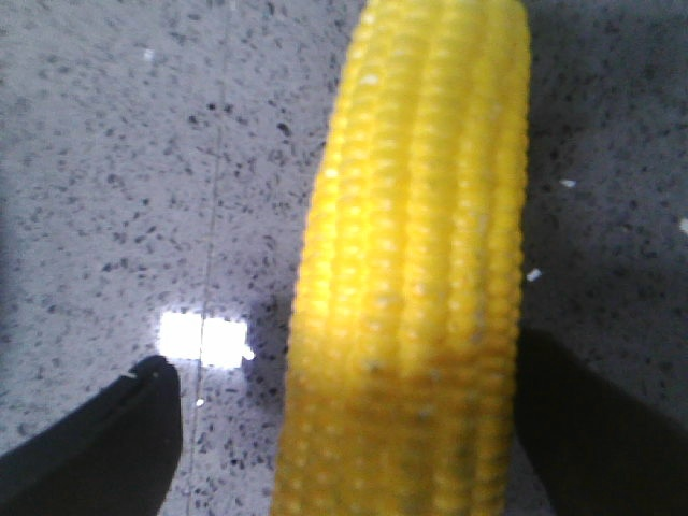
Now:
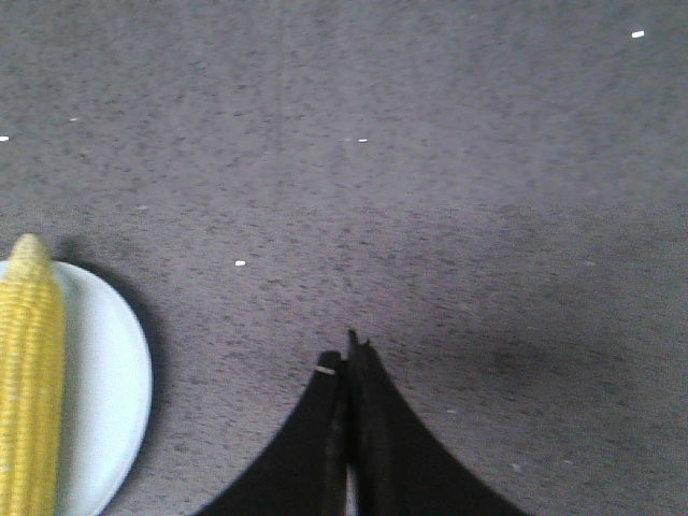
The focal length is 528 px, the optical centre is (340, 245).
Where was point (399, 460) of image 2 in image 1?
on the gripper
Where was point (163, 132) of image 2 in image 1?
out of view
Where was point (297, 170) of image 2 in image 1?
out of view
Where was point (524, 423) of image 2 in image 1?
out of view
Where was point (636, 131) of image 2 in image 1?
out of view
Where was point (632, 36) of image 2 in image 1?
out of view
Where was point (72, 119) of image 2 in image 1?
out of view
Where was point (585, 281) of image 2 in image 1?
out of view
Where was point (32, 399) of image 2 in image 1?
out of view
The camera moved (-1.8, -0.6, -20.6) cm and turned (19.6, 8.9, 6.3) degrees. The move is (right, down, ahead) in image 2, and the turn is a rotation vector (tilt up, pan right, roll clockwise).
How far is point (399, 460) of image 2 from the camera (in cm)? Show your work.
In image 1: it moves with the camera, so can't triangulate
Depth: about 7.2 cm
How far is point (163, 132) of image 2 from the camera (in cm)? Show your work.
In image 1: out of view, so can't triangulate
Depth: about 39.6 cm
